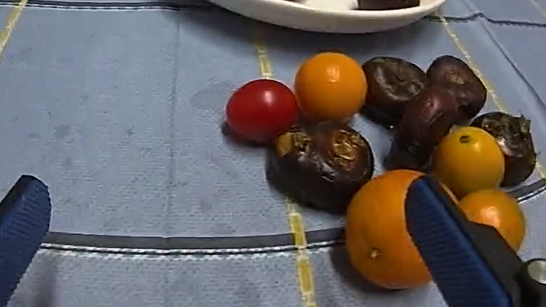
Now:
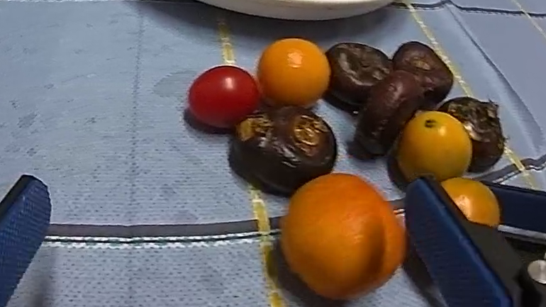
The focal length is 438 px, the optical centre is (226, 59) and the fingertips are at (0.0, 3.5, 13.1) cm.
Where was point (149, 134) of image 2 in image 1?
[187, 146]
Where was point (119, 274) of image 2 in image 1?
[156, 285]
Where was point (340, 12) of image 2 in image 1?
[375, 25]
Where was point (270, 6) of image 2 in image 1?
[306, 19]
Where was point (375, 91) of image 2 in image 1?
[411, 105]
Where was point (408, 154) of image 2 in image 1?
[443, 169]
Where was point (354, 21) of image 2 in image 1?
[389, 35]
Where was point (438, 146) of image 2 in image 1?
[473, 161]
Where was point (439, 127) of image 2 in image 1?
[473, 142]
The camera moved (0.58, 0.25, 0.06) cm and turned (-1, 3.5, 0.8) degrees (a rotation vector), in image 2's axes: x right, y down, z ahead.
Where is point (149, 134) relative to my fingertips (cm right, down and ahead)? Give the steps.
Same point in image 1: (187, 146)
Lens distortion: too large to triangulate
Estimated depth ≈ 19.8 cm
Right of the camera ≈ -3.6 cm
Down from the camera ≈ 3.5 cm
From the fingertips = (right, down, depth) - fingertips = (-3.6, 3.5, 19.8) - (0.0, 3.5, 13.1) = (-3.6, 0.0, 6.7) cm
Is that point where the fingertips would close? no
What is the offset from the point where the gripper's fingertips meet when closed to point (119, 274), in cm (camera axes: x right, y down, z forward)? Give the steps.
Same point in image 1: (156, 285)
Lens distortion: too large to triangulate
Estimated depth ≈ 14.5 cm
Right of the camera ≈ -4.0 cm
Down from the camera ≈ 8.0 cm
From the fingertips = (right, down, depth) - fingertips = (-4.0, 8.0, 14.5) - (0.0, 3.5, 13.1) = (-4.0, 4.5, 1.4) cm
Is that point where the fingertips would close? no
